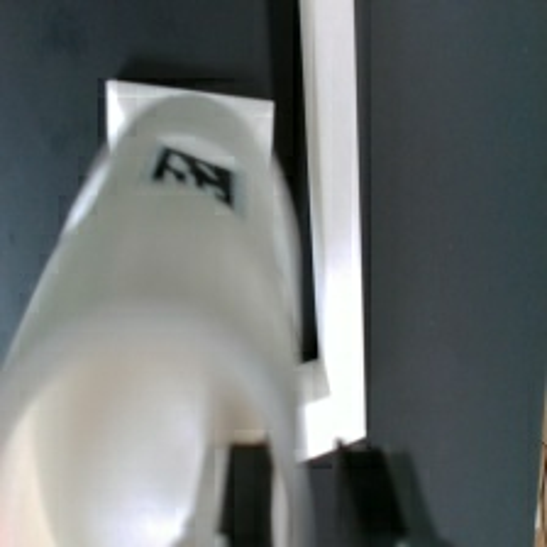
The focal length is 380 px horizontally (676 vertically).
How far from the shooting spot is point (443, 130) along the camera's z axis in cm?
23.6

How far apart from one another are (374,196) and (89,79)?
0.538 feet

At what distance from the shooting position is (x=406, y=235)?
0.797 feet

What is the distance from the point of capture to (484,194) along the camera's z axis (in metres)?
0.247

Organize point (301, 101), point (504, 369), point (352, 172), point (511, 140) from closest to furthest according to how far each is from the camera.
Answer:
point (352, 172)
point (301, 101)
point (511, 140)
point (504, 369)

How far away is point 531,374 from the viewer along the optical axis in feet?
0.900

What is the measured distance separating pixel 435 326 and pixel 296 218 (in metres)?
0.104

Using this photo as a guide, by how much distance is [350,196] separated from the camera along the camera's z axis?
201 mm

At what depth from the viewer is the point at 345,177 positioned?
19.9 cm

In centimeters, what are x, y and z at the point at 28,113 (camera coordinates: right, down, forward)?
(-12.9, -4.5, 19.9)

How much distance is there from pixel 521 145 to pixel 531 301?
63 mm

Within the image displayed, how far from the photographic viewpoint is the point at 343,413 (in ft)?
0.729

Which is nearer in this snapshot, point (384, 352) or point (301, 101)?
point (301, 101)

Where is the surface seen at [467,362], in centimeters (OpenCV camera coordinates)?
(13.0, 3.6, 26.5)

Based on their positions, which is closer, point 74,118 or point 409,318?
point 74,118

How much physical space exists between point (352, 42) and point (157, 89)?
101 mm

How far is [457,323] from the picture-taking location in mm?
259
